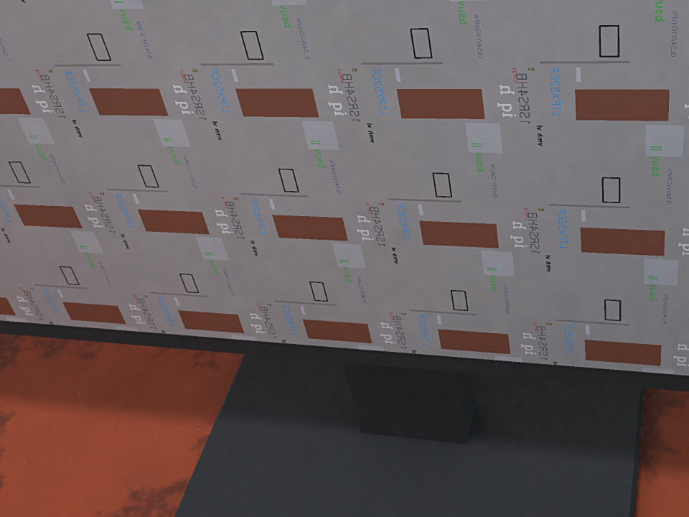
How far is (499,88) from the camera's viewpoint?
1.208ft

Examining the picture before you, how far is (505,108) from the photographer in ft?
1.225

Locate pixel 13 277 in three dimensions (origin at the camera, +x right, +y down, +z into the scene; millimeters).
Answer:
(-160, 9, 516)

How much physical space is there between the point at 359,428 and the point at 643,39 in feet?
0.908

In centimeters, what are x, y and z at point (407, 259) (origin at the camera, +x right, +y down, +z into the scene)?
(2.6, 0.0, 43.8)

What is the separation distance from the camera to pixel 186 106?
0.411 metres

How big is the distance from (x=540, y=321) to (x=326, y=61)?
0.145 metres

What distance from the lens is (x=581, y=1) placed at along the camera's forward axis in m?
0.337

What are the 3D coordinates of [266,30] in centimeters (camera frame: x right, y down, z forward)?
(-2.7, -8.0, 37.7)

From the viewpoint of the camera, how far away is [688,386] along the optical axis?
17.61 inches

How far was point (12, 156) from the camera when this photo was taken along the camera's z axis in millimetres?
456

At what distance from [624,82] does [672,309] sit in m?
0.108

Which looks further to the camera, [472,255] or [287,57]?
[472,255]

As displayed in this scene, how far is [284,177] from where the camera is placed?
0.424 metres

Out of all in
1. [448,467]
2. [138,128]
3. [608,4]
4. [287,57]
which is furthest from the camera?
[448,467]

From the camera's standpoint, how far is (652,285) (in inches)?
16.24

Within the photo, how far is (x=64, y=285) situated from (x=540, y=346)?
0.225 meters

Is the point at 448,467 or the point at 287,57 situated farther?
the point at 448,467

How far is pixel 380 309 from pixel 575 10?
0.556ft

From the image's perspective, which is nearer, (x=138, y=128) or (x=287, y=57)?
(x=287, y=57)

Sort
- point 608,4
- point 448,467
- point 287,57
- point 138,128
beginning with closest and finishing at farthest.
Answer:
point 608,4
point 287,57
point 138,128
point 448,467

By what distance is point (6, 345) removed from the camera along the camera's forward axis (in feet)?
2.166

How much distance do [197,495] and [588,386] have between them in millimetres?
206
